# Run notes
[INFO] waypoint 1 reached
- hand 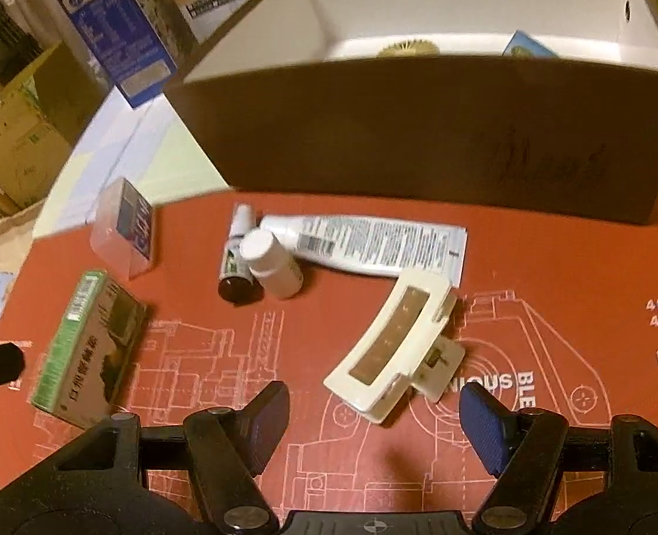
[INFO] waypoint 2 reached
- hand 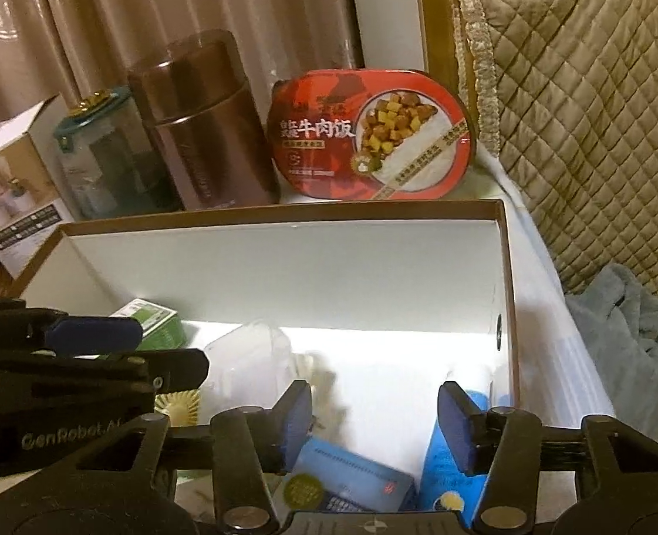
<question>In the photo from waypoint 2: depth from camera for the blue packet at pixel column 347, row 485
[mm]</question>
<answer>199</answer>
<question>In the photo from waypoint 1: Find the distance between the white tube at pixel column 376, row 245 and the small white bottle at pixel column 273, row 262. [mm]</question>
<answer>68</answer>
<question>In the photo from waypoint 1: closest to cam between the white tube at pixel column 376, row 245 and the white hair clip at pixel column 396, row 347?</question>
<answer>white hair clip</answer>
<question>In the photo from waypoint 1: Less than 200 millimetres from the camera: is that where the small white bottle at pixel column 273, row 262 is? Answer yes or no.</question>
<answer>no</answer>
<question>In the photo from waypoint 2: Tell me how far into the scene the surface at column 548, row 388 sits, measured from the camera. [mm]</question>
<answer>255</answer>
